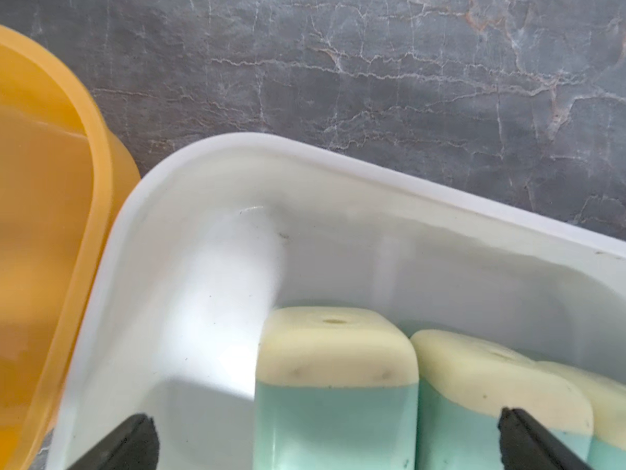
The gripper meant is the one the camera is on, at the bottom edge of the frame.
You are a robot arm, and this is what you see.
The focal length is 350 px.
**The white box at (319, 155) closer than 4.1 centimetres to the fingertips?**
Nope.

**how far the end green sharpener at (334, 448) from gripper fingers
Round it.**
The separation between the fingertips and the end green sharpener at (334, 448) measures 2 centimetres.

